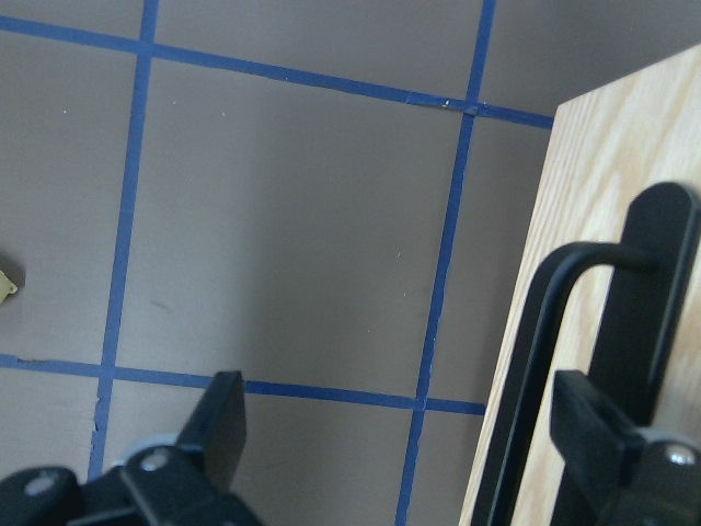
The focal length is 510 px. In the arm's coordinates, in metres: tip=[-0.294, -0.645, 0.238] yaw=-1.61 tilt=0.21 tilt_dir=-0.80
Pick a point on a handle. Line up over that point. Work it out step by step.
Handle: pixel (537, 363)
Spot straight below the gripper: (336, 295)
Gap right in the image ≈ 0.035 m
Gap up in the image ≈ 0.010 m, ignoring height (the point only appears below the landing spot because of the viewpoint)
Image right, in the arm's axes = (cos(yaw), sin(yaw)) = (cos(-1.61), sin(-1.61)) = (-0.039, -0.999)
Image up, in the arm's axes = (-sin(yaw), cos(yaw)) = (0.999, -0.039)
Move = gap right × image right + gap up × image up = 0.035 × (-0.039, -0.999) + 0.010 × (0.999, -0.039) = (0.009, -0.035) m
Target = tip + move = (-0.294, -0.645) + (0.009, -0.035) = (-0.285, -0.680) m
Length of the move = √(0.009² + (-0.035)²) = 0.036 m
Already lined up (within 0.02 m)? 0.036 ≥ 0.02, so no
